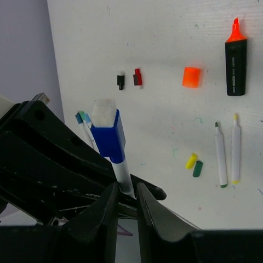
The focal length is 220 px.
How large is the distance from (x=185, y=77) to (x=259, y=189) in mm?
207

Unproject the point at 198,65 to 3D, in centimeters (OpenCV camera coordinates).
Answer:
(10.6, -10.3, 34.1)

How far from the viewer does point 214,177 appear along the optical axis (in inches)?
14.86

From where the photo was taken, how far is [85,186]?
0.15 metres

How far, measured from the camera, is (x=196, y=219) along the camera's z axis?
0.44 meters

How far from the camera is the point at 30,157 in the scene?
0.465 feet

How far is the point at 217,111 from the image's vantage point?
33.9 cm

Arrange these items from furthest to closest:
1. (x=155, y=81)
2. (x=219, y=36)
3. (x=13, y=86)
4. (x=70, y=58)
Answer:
(x=13, y=86) → (x=70, y=58) → (x=155, y=81) → (x=219, y=36)

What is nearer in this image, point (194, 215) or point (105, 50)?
point (194, 215)

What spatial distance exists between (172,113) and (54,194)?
0.29 metres

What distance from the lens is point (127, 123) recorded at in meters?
0.52

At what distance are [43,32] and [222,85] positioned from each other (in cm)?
61.4

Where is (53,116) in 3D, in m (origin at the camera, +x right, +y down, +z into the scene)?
(-0.057, -0.011, 0.159)

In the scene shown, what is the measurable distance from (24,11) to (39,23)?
0.05m

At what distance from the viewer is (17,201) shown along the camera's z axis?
151mm

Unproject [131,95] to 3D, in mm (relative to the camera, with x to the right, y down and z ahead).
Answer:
(0, -80, 478)

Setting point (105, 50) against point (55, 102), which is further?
point (55, 102)

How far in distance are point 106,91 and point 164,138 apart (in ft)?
0.65

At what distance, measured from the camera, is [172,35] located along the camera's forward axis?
1.182 ft

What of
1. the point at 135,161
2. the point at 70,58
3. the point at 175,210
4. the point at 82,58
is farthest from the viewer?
the point at 70,58

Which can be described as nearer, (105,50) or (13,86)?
(105,50)

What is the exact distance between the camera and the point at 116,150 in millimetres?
109

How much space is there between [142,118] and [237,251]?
1.459 ft
